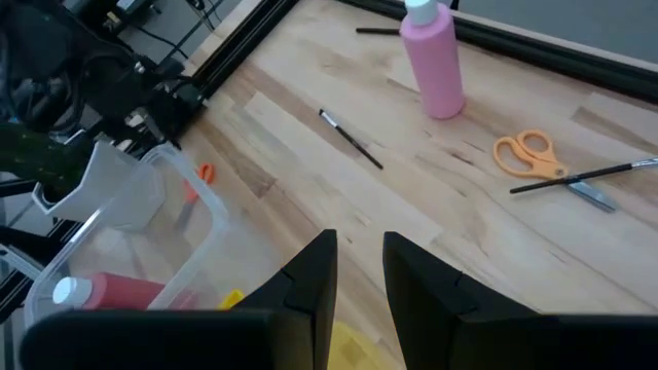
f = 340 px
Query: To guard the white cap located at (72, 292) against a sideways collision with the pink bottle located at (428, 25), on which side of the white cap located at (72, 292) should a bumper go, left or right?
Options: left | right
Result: right
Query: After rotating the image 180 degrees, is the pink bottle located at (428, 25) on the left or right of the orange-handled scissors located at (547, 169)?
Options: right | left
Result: right
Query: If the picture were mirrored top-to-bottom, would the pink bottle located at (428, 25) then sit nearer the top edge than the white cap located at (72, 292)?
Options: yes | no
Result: no
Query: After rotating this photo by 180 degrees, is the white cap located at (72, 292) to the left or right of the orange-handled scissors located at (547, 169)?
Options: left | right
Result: right
